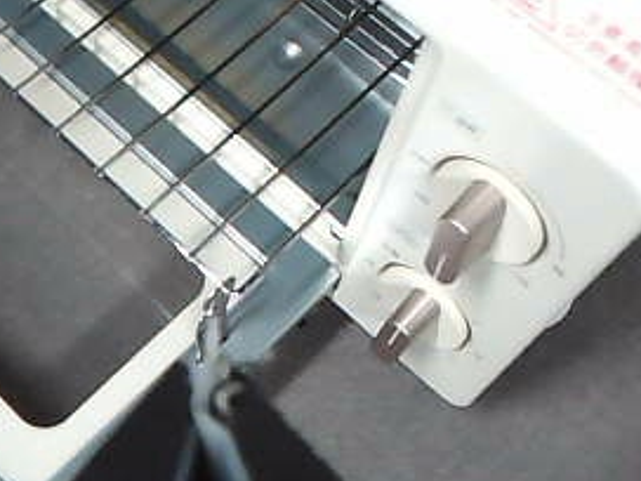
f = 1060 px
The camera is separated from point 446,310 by 13.8 in.
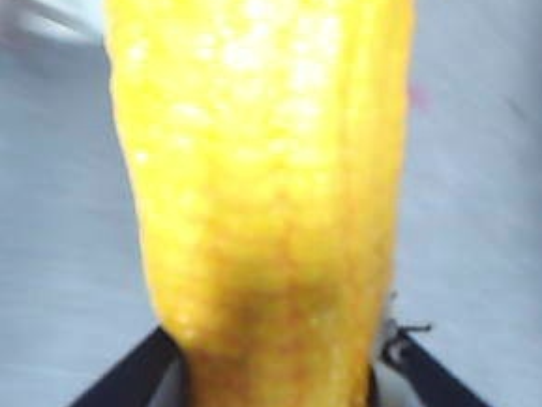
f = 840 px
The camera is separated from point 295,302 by 4.7 in.
